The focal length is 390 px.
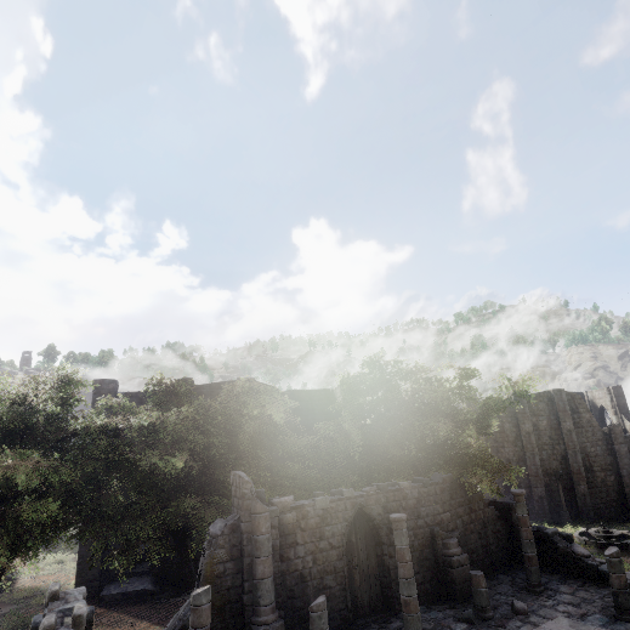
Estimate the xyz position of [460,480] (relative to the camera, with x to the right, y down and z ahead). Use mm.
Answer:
(7194, 8259, 18430)

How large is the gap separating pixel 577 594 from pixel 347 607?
9.64 meters

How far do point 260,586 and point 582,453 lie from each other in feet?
124

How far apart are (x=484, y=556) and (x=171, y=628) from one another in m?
14.1

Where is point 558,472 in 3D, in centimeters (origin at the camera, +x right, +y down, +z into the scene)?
(2252, 1481, 3402)

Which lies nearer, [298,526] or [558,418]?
[298,526]

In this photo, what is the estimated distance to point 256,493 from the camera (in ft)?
48.8

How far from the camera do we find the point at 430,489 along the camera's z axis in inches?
698

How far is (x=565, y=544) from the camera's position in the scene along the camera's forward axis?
17.3 meters

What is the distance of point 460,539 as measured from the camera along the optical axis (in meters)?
17.6

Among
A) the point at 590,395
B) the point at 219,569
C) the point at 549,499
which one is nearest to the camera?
the point at 219,569

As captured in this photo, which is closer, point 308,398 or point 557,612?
point 557,612

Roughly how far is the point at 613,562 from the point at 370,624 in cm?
921

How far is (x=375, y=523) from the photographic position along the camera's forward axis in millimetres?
15955

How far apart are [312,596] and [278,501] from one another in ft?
11.7

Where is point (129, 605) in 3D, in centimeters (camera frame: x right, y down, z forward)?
(-1004, 1602, 2143)

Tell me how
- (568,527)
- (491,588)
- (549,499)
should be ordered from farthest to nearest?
(549,499) → (568,527) → (491,588)

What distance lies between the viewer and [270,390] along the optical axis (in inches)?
810

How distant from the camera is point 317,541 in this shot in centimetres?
1458

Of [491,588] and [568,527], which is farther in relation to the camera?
[568,527]

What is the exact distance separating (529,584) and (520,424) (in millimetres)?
24724

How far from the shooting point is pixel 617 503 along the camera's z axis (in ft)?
117

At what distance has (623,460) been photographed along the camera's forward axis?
3643 cm
